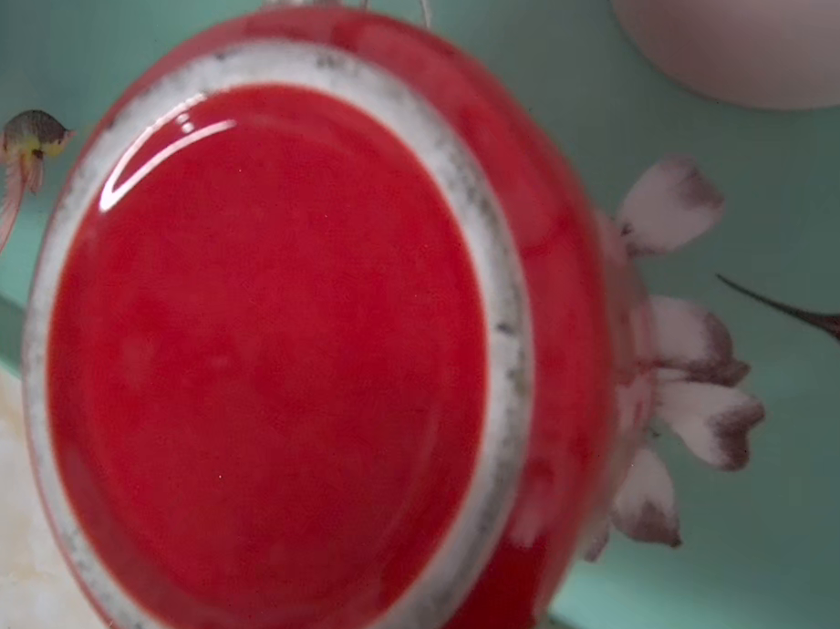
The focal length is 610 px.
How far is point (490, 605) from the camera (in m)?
0.064
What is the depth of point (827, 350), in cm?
12.1
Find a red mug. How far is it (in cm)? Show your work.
Pixel: (337, 324)
Opposite edges: (98, 125), (541, 618)
Apparent size = sqrt((541 - 98)^2 + (618 - 125)^2) = 663 px
Actual size: about 8.1 cm
Depth = focal length * actual size / apparent size = 610 * 8.1 / 663 = 7.5 cm
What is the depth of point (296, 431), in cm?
7.3
